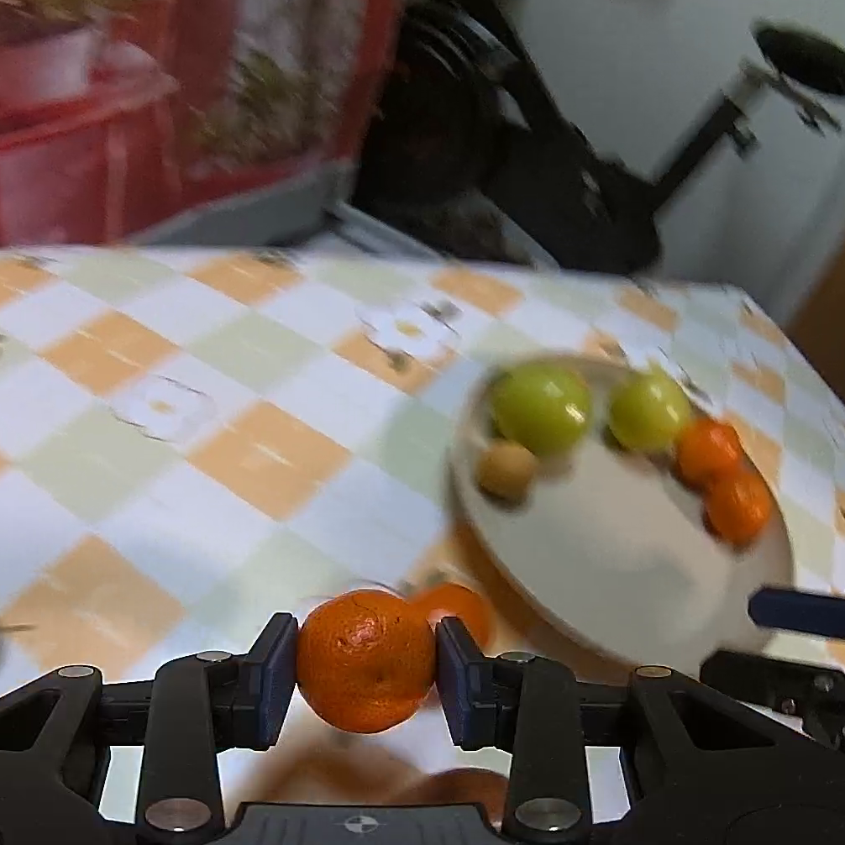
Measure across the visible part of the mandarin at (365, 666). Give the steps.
Physical size: about 3.5 cm
Edges: (365, 590), (365, 734)
Size in pixels = 734 - 590 = 144 px
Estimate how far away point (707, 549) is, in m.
0.298
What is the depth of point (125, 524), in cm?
24.8
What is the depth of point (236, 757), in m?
0.199
